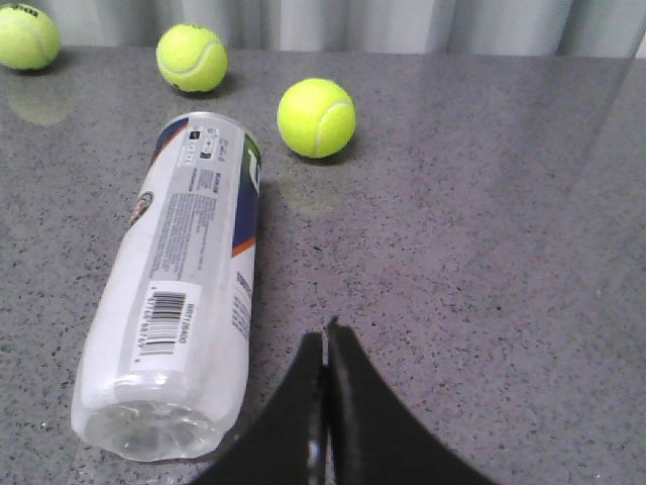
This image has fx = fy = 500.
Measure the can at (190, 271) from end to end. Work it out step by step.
Real span: about 21.2 cm
Opposite edges: (138, 460), (233, 120)
Apparent span = sqrt((233 - 138)^2 + (460 - 120)^2) = 353 px
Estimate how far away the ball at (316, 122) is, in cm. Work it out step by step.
Real span: about 6.4 cm
Opposite edges: (316, 79), (316, 158)
Apparent span = 158 - 79 = 79 px
Depth = focal length * real span / apparent span = 500 * 6.4 / 79 = 40.5 cm
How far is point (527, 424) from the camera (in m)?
0.269
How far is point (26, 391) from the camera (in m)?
0.263
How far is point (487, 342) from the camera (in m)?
0.306
